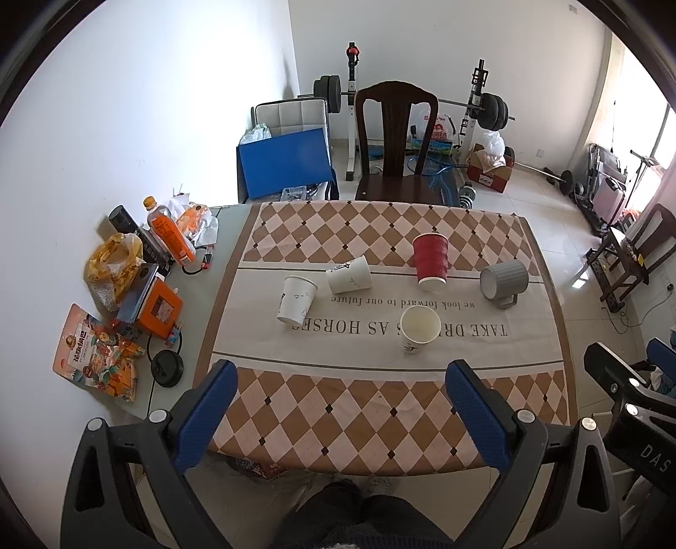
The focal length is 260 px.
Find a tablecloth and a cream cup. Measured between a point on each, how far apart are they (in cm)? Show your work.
Tablecloth: pixel (380, 413), depth ≈ 44.9 cm
Cream cup: pixel (419, 329), depth ≈ 46.7 cm
Offset across the image ≈ 17.7 cm
Depth offset = 46.7 - 44.9 = 1.8 cm
Distance = √(offset across the image² + depth offset²) = √(17.7² + 1.8²) = 17.8 cm
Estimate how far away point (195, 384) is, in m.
0.484
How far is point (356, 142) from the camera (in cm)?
220.5
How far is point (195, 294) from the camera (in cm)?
61.5
